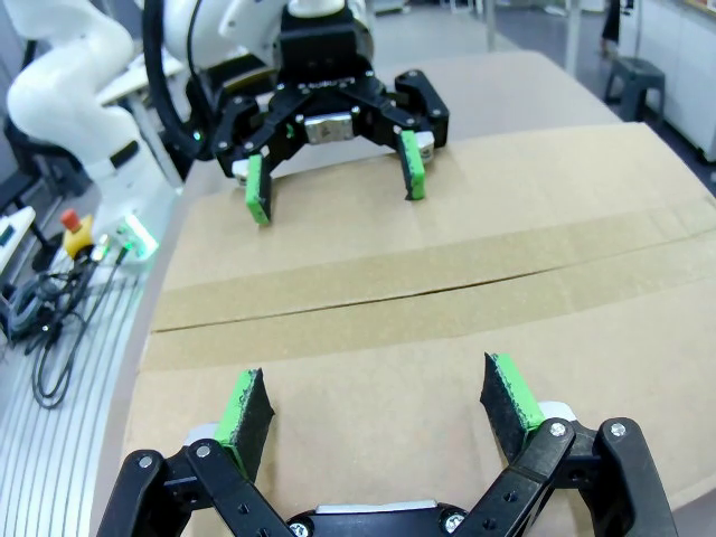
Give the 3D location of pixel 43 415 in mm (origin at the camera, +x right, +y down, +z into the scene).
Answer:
(-445, 195, 411)

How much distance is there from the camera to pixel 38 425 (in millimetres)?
400

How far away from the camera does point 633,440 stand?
7.6 cm

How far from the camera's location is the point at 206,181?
44.3 centimetres

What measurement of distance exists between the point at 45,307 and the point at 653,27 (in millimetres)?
2608

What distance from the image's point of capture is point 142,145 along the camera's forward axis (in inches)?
18.88

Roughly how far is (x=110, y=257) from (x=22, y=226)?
0.288 metres

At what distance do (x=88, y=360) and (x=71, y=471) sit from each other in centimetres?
16.1

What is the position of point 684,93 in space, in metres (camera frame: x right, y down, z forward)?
(1.595, -0.906, 1.405)

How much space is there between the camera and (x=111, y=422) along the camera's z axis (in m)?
0.271

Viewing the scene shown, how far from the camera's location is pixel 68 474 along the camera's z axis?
0.347 m

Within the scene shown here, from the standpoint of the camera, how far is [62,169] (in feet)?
4.752

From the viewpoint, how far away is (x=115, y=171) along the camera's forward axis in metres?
0.456

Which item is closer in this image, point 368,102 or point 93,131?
point 368,102

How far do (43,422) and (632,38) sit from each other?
2.769m

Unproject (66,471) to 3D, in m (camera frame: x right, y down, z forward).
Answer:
(-0.357, 0.236, 0.350)

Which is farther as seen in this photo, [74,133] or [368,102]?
[74,133]

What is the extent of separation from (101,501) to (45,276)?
48.7 centimetres

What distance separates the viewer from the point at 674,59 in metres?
1.375

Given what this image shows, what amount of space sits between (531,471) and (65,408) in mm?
567
